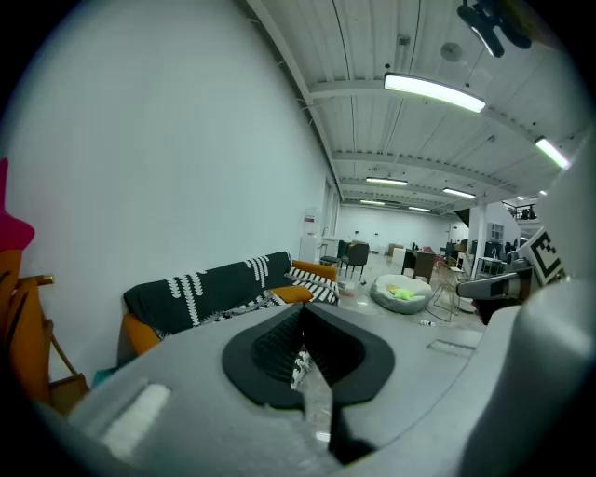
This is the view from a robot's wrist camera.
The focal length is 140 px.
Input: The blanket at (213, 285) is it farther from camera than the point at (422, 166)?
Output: No.
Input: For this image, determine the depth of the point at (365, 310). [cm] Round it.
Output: 171 centimetres.
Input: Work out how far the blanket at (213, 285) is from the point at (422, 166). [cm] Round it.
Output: 441 centimetres.
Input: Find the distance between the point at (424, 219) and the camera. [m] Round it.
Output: 4.65 metres.
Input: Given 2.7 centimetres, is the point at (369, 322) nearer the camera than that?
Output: No.
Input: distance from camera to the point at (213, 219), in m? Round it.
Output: 0.80 metres.
